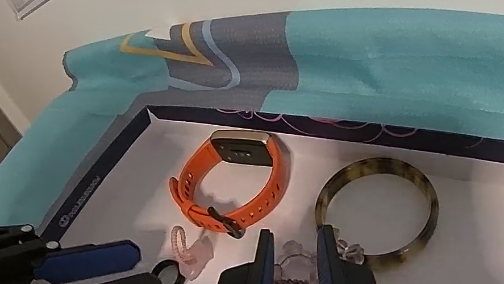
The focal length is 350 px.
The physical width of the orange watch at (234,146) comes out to 6 cm.
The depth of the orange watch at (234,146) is 21 cm.
